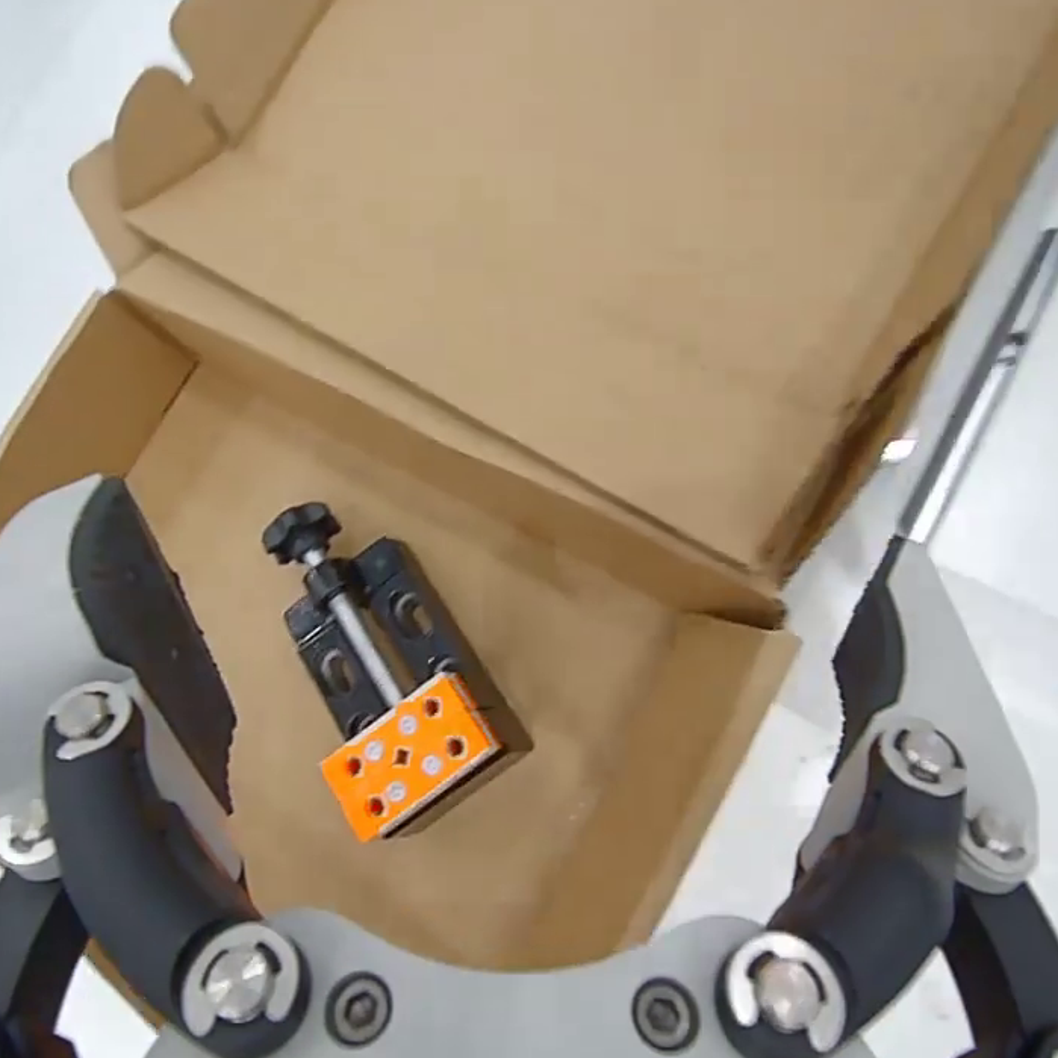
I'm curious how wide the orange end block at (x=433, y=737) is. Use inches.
1.2 in
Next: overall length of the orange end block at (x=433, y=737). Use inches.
2.3 in
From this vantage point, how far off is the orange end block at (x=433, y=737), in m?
0.245 m
